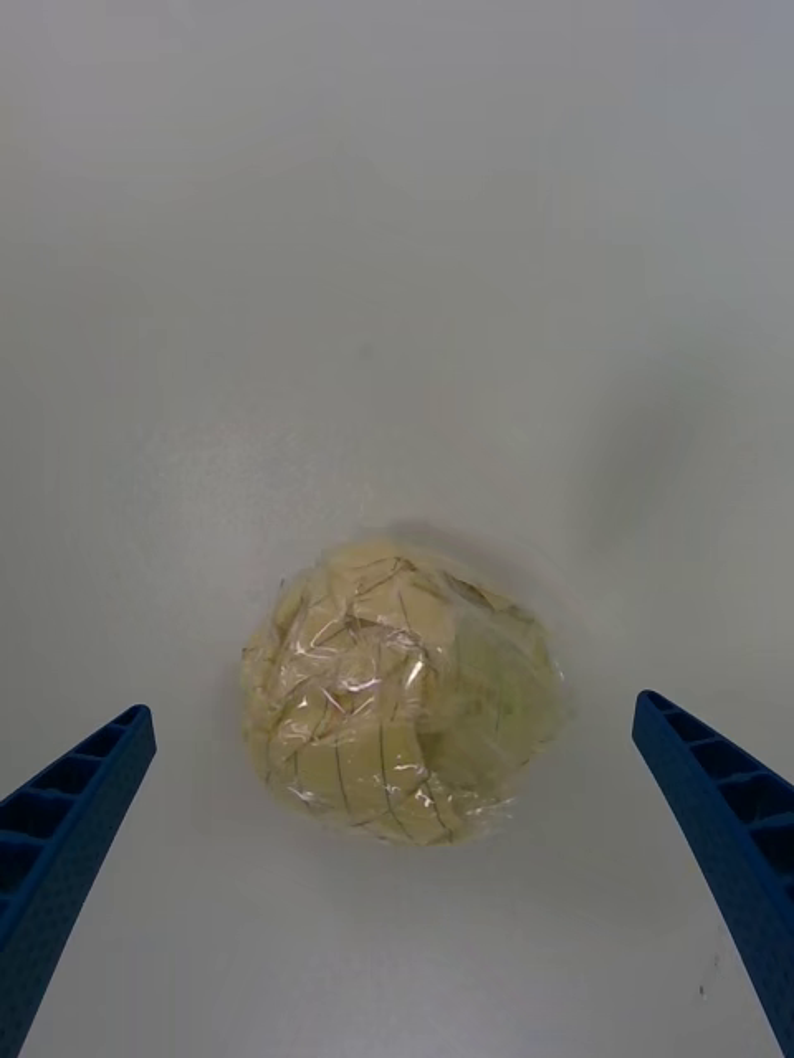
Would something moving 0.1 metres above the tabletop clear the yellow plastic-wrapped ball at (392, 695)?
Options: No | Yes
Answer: Yes
